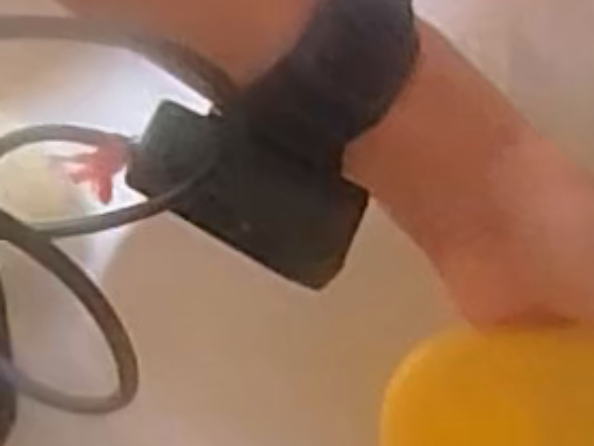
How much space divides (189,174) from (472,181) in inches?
3.55

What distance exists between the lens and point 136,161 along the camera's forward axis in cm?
37.6

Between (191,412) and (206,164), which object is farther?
(191,412)

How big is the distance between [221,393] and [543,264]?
7.52 inches

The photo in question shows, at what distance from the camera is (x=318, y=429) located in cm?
53.1

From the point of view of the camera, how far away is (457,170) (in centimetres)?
38.8

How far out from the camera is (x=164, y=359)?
53.6 centimetres

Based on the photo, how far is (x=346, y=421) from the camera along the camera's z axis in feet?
1.742

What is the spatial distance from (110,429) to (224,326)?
0.064m

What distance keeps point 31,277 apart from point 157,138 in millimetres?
157

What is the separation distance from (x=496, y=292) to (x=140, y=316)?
18.9 centimetres

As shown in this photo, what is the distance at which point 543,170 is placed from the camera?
1.273ft

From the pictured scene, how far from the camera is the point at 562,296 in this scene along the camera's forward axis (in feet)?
1.308

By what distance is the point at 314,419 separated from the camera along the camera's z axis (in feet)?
1.746

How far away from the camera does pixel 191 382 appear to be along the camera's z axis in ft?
1.756

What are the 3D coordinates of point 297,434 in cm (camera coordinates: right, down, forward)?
(0.0, 9.2, 53.1)

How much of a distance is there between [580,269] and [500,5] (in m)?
0.142

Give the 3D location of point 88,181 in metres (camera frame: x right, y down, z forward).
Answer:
(-0.061, -0.012, 0.376)

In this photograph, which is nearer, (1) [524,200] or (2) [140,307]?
(1) [524,200]

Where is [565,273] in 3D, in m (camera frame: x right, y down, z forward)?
(0.089, 0.016, 0.394)
